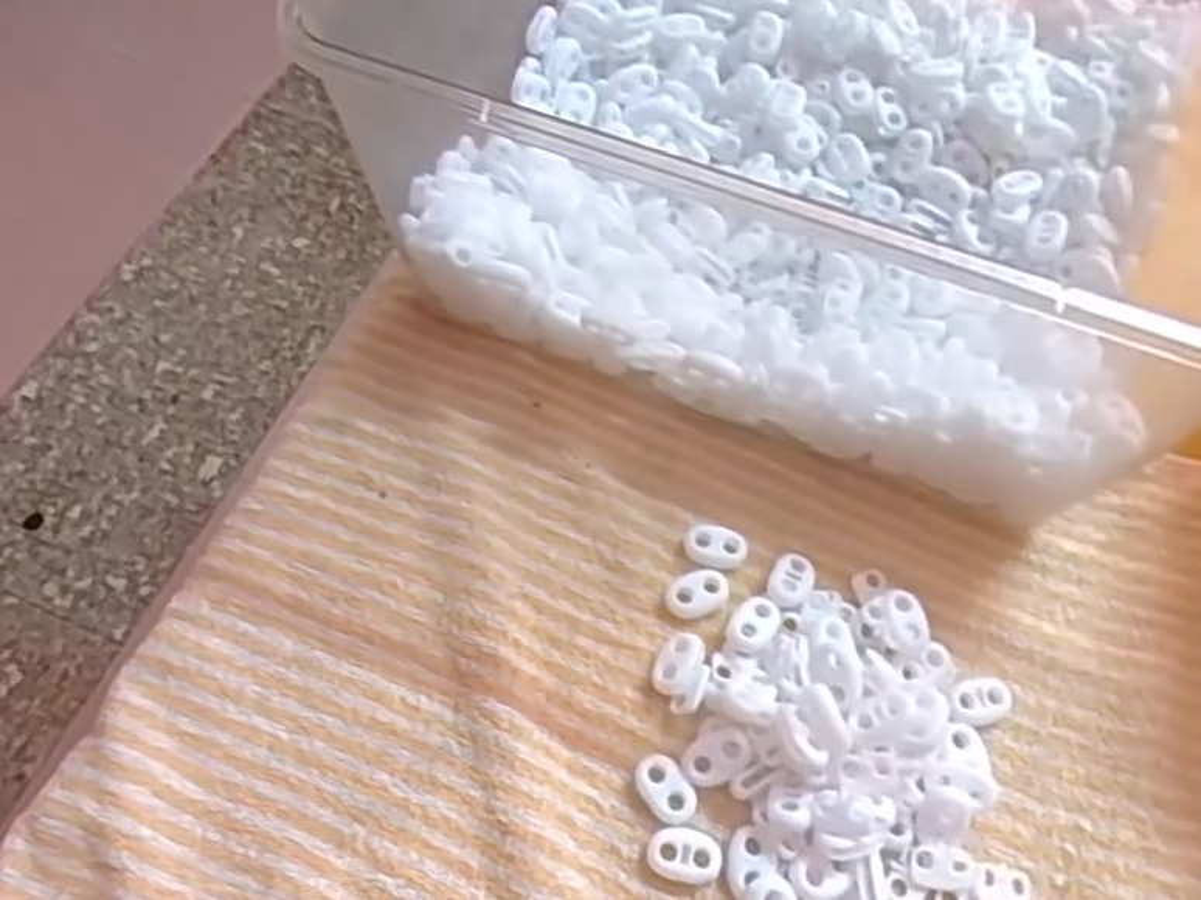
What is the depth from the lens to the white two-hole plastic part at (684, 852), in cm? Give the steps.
Edges: (645, 857), (722, 857)
Physical size across the view ≈ 2.4 cm
Apparent size = 722 − 645 = 77 px
Focal length ≈ 1020 px
Distance = focal length × physical size ÷ apparent size = 1020 × 2.4 ÷ 77 = 31.8 cm
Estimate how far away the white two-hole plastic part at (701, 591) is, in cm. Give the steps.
Edges: (664, 595), (729, 594)
Physical size across the view ≈ 2.3 cm
Apparent size = √((729 − 664)² + (595 − 594)²) = 65 px
Distance = focal length × physical size ÷ apparent size = 1020 × 2.3 ÷ 65 = 36.1 cm
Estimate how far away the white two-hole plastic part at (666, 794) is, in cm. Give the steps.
Edges: (643, 758), (687, 821)
Physical size across the view ≈ 2.4 cm
Apparent size = √((687 − 643)² + (821 − 758)²) = 77 px
Distance = focal length × physical size ÷ apparent size = 1020 × 2.4 ÷ 77 = 31.8 cm
